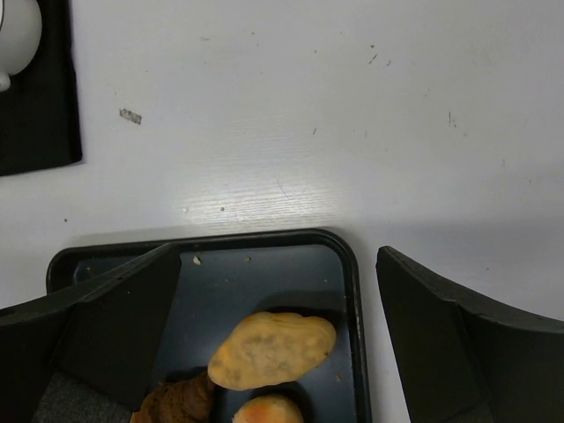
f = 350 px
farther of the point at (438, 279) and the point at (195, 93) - the point at (195, 93)
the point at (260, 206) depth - 33.5 cm
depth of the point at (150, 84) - 36.6 cm
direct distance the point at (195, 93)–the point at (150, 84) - 5.6 cm
